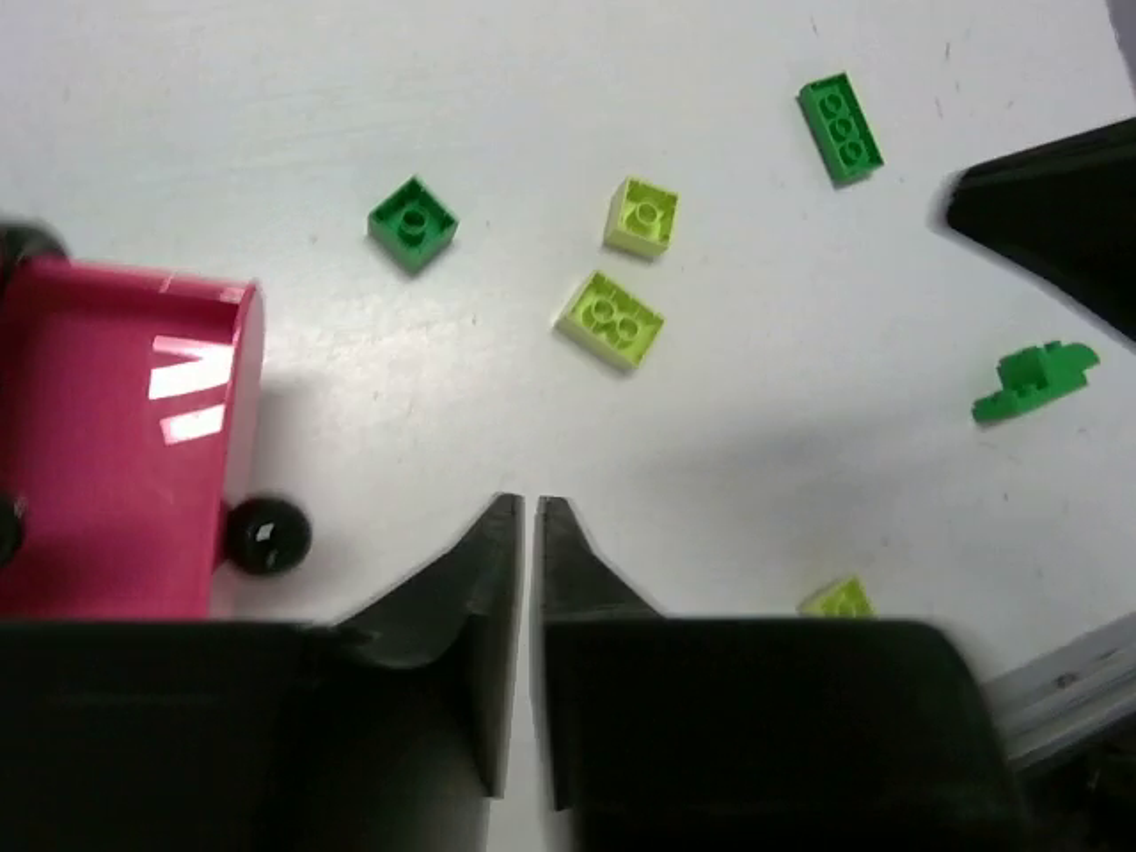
the dark green lego near (x=414, y=224) span across = 37 millimetres
camera range to the dark green lego near (x=414, y=224) = 354 millimetres
